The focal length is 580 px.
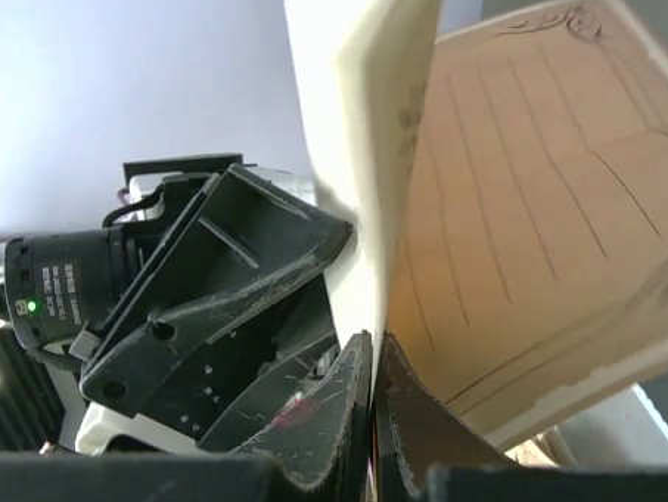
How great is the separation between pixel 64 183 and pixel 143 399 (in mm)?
675

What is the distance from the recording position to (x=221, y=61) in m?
0.74

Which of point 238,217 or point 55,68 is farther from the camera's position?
point 55,68

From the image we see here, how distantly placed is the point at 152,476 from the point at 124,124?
800 millimetres

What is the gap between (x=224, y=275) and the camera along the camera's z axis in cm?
20.6

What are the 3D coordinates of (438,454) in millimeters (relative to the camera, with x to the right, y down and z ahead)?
(13, 26, 73)

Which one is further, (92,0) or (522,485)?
(92,0)

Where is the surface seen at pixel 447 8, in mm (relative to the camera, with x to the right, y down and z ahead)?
(148, -316, 744)

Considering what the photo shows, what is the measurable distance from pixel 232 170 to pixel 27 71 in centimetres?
62.8

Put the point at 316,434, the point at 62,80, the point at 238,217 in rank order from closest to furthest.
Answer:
the point at 316,434, the point at 238,217, the point at 62,80

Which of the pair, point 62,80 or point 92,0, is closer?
point 92,0

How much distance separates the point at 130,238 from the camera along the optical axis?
28.9 centimetres

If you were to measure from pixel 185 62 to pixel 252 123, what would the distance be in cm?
11.2

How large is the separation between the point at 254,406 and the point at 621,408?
1.274ft

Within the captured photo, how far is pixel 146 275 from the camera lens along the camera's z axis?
8.82 inches

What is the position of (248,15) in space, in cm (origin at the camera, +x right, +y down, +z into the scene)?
(-10.2, -28.4, 71.2)

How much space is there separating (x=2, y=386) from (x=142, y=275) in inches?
135.15

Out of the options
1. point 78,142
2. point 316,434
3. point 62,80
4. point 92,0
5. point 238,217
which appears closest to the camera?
point 316,434

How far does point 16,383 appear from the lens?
324.5 cm

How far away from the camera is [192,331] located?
0.650ft

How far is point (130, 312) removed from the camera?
8.47 inches

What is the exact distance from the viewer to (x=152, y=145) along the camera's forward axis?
0.79 metres

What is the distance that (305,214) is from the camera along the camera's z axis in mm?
173
